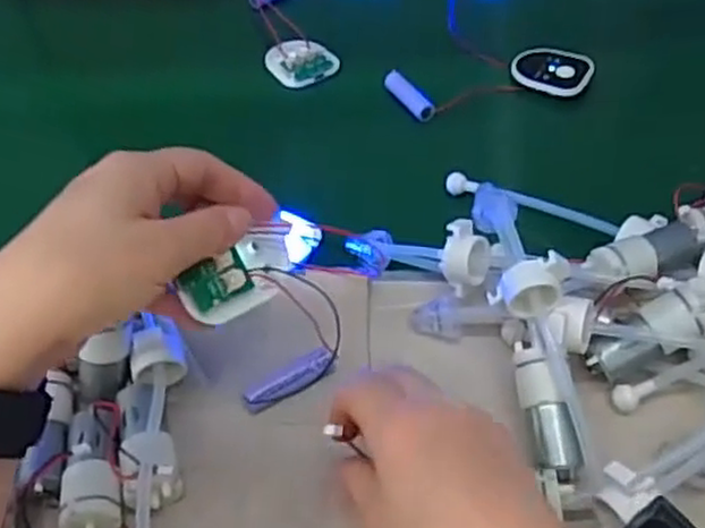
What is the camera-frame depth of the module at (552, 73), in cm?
61.0
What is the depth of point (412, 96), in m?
0.591
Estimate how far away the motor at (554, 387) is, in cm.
38.4
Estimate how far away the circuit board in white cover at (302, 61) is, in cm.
63.7
